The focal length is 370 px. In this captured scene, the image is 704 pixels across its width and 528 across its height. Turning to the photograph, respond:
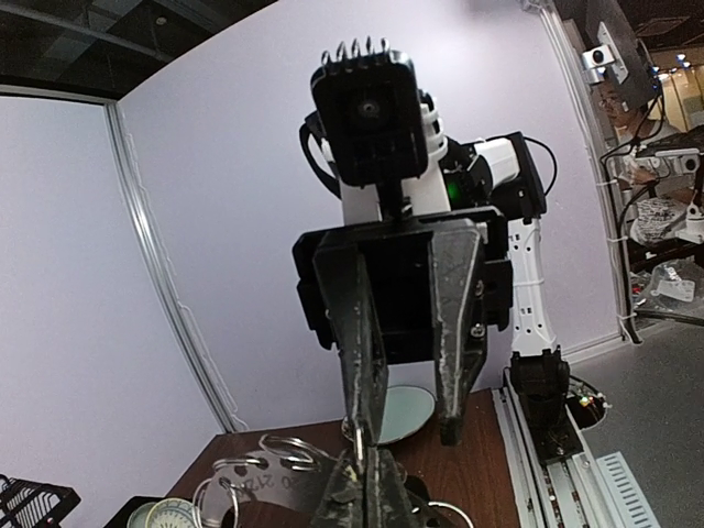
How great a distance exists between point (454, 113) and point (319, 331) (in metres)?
0.595

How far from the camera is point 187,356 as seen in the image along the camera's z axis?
34.78 inches

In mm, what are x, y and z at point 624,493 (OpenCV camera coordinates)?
(329, 275, 329)

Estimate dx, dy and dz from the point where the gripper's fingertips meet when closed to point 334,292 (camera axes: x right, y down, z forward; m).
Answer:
(-0.011, -0.046, 0.043)

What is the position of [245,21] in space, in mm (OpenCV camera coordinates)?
(-260, -563, 663)

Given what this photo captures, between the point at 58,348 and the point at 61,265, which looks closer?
the point at 58,348

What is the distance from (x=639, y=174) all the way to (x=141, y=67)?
3.447 metres

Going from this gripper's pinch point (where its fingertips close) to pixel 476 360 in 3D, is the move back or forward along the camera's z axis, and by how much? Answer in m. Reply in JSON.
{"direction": "forward", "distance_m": 0.053}

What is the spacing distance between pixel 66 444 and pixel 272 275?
56.6 centimetres

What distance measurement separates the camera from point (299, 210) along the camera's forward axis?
751mm

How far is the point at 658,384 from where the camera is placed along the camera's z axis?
1.558 ft

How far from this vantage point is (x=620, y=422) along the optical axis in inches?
17.59

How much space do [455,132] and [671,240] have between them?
97.0 cm

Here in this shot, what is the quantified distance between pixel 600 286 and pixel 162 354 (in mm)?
1011

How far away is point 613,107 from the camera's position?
0.563 meters

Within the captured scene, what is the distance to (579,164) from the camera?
0.614 meters

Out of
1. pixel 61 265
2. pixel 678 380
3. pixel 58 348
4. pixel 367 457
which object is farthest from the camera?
pixel 61 265

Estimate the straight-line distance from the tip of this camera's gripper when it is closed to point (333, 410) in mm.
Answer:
815

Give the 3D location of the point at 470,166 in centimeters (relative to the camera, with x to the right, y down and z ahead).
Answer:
(8.0, -8.1, 26.1)

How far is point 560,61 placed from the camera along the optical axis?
565mm

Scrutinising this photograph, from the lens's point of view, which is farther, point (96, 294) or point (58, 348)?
point (96, 294)

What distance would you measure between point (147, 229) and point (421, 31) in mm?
786

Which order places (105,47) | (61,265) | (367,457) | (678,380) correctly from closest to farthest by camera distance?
(367,457)
(678,380)
(61,265)
(105,47)

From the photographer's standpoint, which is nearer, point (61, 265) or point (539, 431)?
point (539, 431)

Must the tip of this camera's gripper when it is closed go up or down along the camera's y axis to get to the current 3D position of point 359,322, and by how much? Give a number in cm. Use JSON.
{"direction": "up", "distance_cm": 3.6}

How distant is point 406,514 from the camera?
0.203 ft

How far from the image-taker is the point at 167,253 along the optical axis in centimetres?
84.7
